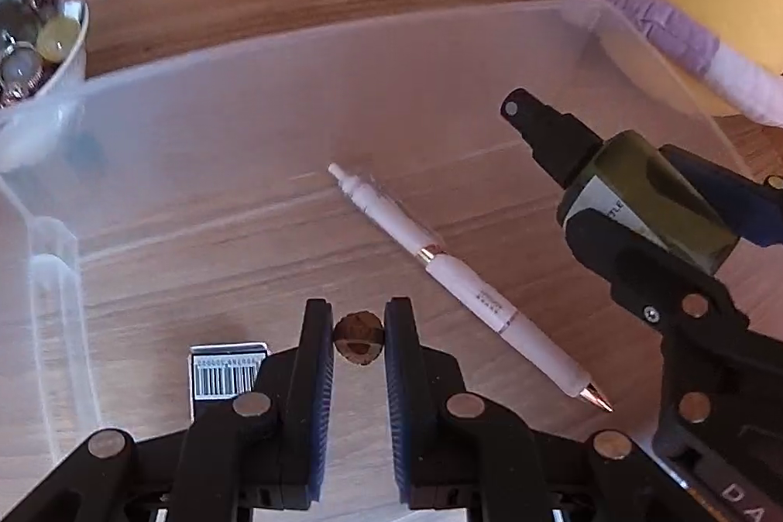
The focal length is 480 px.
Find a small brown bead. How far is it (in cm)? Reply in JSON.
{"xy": [359, 334], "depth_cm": 11.8}
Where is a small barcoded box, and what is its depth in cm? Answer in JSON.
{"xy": [226, 376], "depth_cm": 14.1}
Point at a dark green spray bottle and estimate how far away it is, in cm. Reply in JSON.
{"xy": [633, 190], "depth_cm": 11.9}
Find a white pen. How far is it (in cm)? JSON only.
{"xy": [470, 290], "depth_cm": 16.4}
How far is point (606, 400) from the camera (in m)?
0.154
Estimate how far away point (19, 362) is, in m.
0.143
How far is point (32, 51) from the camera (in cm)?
15.3
